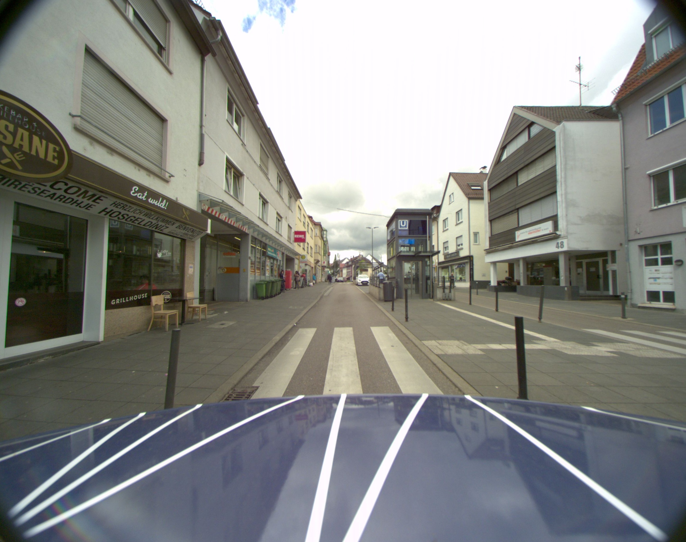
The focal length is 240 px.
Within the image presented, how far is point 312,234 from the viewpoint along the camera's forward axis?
37.4 m

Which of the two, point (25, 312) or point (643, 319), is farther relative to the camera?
point (643, 319)

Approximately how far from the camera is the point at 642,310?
1013 cm

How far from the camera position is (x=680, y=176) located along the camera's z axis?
10.5 metres

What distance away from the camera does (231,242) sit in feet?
45.4

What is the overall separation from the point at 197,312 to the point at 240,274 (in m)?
5.17

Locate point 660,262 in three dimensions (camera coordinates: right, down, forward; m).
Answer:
(13.48, -0.46, 10.25)

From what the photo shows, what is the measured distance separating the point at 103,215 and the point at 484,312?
1194cm

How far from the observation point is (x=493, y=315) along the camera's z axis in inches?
369

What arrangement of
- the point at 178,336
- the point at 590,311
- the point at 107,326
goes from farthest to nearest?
the point at 590,311
the point at 178,336
the point at 107,326

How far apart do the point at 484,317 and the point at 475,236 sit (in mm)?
18457

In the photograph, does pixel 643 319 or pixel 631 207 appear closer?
pixel 643 319

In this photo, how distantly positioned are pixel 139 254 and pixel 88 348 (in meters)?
3.25

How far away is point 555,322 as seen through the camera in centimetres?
849

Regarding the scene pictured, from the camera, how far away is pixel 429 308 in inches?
422

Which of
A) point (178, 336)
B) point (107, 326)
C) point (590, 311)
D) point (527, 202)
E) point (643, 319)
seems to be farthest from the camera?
point (527, 202)

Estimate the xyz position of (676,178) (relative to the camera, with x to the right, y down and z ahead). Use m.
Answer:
(14.52, -4.14, 10.52)

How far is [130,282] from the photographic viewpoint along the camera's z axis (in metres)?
6.94

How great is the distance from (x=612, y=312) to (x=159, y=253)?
17377 millimetres

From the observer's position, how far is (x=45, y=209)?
3765 millimetres

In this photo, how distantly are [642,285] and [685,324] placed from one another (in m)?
3.20

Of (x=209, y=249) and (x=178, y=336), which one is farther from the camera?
(x=209, y=249)

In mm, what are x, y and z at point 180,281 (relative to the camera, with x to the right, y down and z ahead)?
(-4784, 238, 7012)
